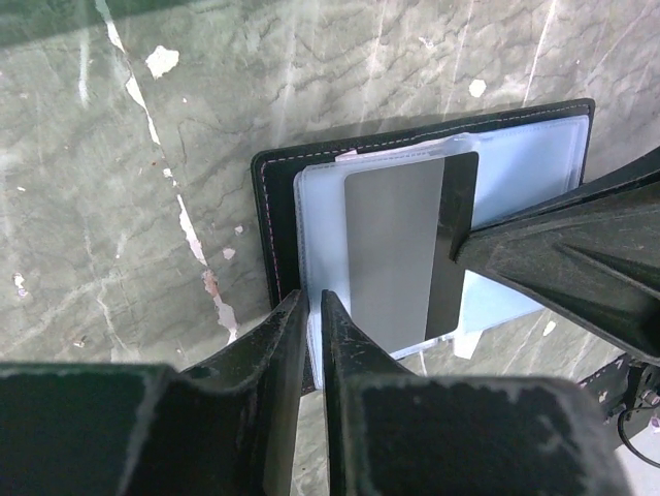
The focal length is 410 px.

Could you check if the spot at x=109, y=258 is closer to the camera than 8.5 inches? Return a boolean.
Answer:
True
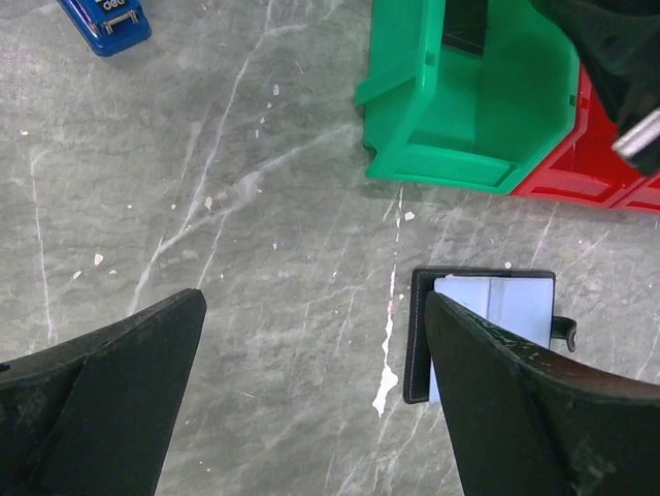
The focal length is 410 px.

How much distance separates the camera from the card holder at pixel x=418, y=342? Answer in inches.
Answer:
Approximately 12.0 inches.
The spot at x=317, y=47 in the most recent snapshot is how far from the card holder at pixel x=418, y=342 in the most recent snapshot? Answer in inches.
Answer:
Approximately 8.7 inches.
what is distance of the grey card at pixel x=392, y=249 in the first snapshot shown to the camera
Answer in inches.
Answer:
Approximately 6.1 inches.
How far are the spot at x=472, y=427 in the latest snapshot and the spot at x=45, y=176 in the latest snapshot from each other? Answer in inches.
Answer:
Approximately 8.9 inches.
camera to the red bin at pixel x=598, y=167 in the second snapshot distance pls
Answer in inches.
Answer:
Approximately 13.9 inches.
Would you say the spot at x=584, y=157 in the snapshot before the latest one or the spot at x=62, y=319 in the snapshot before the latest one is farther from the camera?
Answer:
The spot at x=584, y=157 in the snapshot before the latest one.
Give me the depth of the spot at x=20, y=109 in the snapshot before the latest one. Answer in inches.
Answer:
Approximately 3.9 inches.
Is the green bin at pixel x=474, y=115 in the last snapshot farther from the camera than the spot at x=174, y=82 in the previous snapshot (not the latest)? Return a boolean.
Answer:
True
